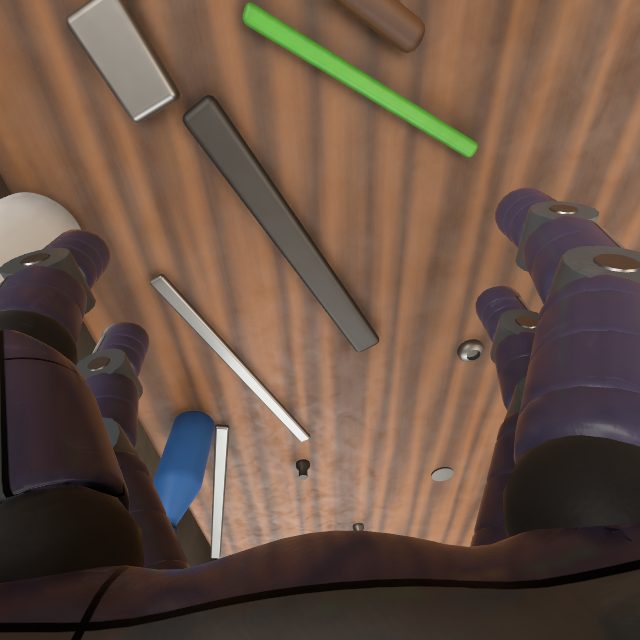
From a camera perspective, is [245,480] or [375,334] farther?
[245,480]

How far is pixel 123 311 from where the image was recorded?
1.431 feet

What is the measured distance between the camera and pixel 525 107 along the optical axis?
1.102 feet

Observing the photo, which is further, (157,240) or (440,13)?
(157,240)

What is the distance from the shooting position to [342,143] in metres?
0.344

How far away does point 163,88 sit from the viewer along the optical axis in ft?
0.968

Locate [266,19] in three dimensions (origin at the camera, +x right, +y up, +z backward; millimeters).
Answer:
(-43, 240, -277)

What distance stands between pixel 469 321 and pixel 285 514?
0.566m

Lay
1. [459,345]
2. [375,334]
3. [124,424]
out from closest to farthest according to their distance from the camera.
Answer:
[124,424] < [375,334] < [459,345]

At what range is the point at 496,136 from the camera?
1.145ft

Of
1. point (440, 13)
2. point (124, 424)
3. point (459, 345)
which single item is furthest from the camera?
point (459, 345)

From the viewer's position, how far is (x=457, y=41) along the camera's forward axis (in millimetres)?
304

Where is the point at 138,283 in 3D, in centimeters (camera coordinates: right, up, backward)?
(-21.7, 4.4, -41.6)

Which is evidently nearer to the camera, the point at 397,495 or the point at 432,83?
the point at 432,83

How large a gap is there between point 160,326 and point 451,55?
16.96 inches

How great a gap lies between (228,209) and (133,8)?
0.170m

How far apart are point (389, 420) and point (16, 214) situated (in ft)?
1.792

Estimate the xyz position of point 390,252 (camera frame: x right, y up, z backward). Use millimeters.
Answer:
(84, 80, -413)

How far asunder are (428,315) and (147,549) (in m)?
0.436

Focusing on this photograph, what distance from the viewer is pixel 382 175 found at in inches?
14.30

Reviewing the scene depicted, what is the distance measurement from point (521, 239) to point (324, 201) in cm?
28.1

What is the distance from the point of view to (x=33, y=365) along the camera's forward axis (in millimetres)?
65

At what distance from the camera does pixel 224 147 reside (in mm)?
326
